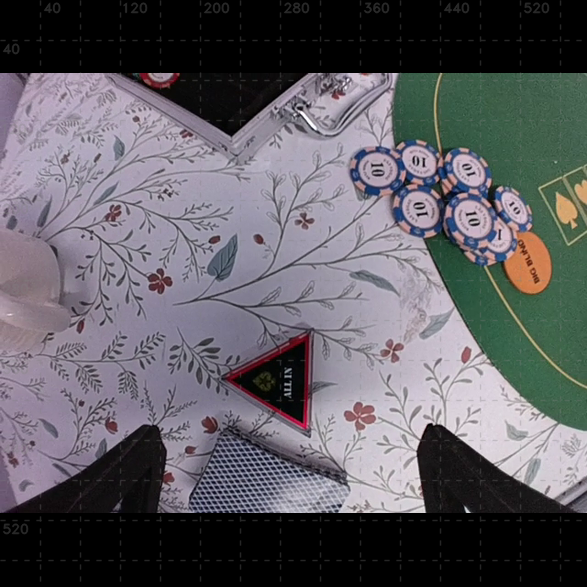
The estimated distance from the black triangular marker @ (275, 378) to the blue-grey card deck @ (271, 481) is 64mm.
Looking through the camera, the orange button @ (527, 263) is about 186mm away.
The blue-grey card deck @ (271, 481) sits 161mm from the camera.
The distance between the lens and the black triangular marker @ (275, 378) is 188mm.
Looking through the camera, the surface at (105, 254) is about 214mm away.
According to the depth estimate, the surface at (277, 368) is 189mm from the camera.
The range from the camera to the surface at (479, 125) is 211mm.
